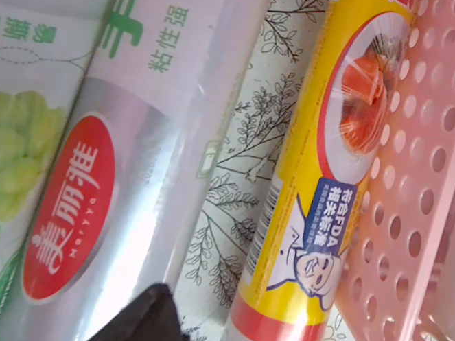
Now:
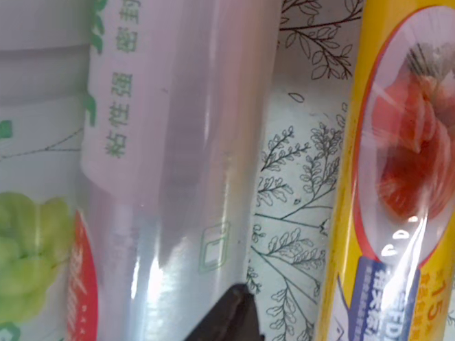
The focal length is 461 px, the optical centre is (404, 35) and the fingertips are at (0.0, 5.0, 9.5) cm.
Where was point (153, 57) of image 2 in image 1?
[207, 0]
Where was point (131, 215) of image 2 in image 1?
[164, 121]
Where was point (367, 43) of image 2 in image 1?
[340, 27]
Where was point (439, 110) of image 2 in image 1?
[385, 78]
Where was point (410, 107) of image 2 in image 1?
[370, 74]
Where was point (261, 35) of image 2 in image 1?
[262, 6]
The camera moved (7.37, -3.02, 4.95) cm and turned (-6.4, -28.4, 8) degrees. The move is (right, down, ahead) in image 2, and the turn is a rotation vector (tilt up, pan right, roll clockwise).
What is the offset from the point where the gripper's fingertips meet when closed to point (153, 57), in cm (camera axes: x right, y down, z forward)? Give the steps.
Same point in image 1: (207, 0)
Lens distortion: small
With the camera's turn undone = (207, 0) rotated by (6.4, 28.4, -8) degrees = (439, -38)
Disparity in x = 439 − 153 = 286 px
Pixels from centre = 439 − 404 = 35 px
Depth = (focal length × move right − pixels from centre × move ahead) / disparity = (461 × 7.37 − 35 × 4.95) / 286 = (3397.57 − 173.25) / 286 = 3224.32 / 286 = 11.3 cm
Right of the camera = (x − centre x) × depth / focal length = (153 − 404) × 11.3 / 461 = -6.2 cm
Down from the camera = (y − centre y) × depth / focal length = (57 − 35) × 11.3 / 461 = 0.5 cm
Offset = (right, down, depth) − fingertips = (-6.2, 0.5, 11.3) − (0.0, 5.0, 9.5) = (-6.2, -4.5, 1.8) cm
Between the fingers? no
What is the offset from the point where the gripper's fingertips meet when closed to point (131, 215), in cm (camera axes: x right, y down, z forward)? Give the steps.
Same point in image 1: (164, 121)
Lens distortion: small
With the camera's turn undone = (164, 121) rotated by (6.4, 28.4, -8) degrees = (421, 75)
Disparity in x = 421 − 131 = 290 px
Pixels from centre = 421 − 404 = 17 px
Depth = (focal length × move right − pixels from centre × move ahead) / disparity = (461 × 7.37 − 17 × 4.95) / 290 = (3397.57 − 84.15) / 290 = 3313.42 / 290 = 11.4 cm
Right of the camera ≈ -6.8 cm
Down from the camera ≈ 4.2 cm
Offset = (right, down, depth) − fingertips = (-6.8, 4.2, 11.4) − (0.0, 5.0, 9.5) = (-6.8, -0.8, 1.9) cm
Between the fingers? no
